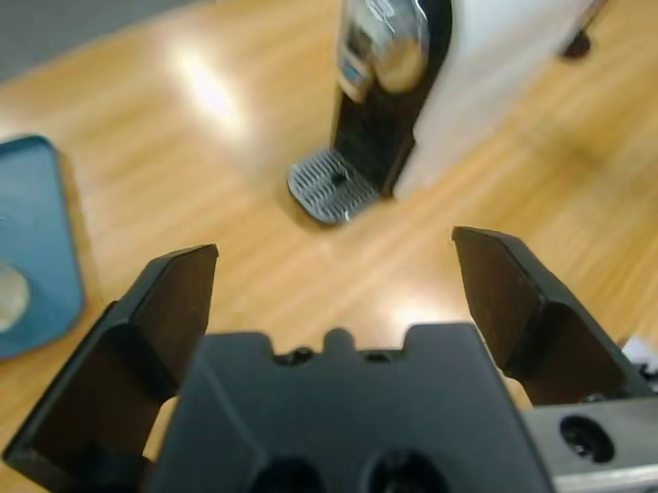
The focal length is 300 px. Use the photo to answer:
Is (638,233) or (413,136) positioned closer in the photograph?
(413,136)

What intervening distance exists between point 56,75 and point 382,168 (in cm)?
41.9

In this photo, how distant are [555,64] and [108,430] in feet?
2.170

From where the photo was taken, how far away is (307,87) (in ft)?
1.293

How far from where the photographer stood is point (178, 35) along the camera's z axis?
40.4 centimetres

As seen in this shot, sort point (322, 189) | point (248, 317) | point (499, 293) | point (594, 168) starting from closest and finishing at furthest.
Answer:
point (499, 293) < point (248, 317) < point (322, 189) < point (594, 168)

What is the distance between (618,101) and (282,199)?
1.759 feet

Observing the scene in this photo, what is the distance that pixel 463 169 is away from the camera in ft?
1.223

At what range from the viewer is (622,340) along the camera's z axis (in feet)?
1.033

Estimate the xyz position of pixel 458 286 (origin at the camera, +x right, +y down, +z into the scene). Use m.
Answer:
(0.128, 0.021, 0.318)

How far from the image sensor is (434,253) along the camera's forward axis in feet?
1.079

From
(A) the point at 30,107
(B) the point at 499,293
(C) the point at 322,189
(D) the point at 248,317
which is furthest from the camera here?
(A) the point at 30,107

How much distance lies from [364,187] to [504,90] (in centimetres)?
15.1

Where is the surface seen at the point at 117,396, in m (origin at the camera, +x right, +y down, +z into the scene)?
(-0.051, 0.030, 0.071)

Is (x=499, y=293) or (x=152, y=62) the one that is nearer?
(x=499, y=293)

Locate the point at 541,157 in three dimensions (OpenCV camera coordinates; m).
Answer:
(0.266, -0.141, 0.393)

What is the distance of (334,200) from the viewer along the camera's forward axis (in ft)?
1.018

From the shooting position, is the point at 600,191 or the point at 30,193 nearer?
the point at 30,193

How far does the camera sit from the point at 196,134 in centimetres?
35.1

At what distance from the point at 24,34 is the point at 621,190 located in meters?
2.317

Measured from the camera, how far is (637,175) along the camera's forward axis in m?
0.401

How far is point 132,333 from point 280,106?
0.374 metres

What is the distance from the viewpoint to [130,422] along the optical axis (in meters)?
0.074
